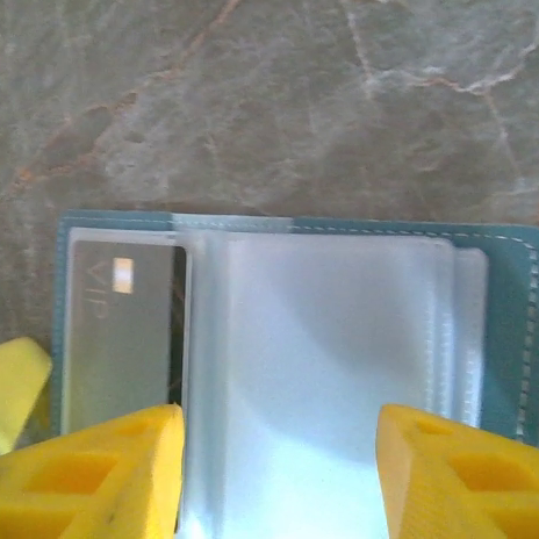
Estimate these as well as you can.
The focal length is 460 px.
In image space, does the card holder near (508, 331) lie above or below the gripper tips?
above

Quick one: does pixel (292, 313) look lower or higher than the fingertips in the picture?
higher

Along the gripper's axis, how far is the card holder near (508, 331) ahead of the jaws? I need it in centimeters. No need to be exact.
around 1 cm

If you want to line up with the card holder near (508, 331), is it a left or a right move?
right

